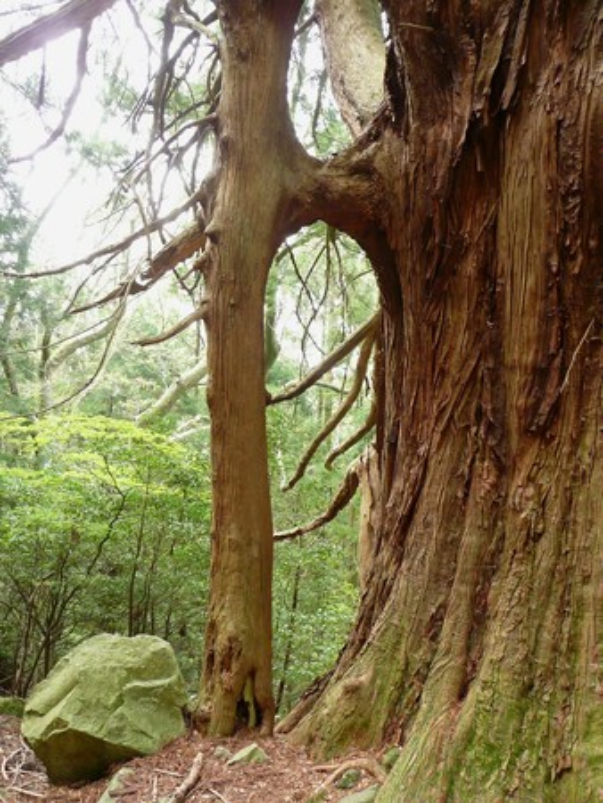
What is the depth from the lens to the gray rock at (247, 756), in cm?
279.5
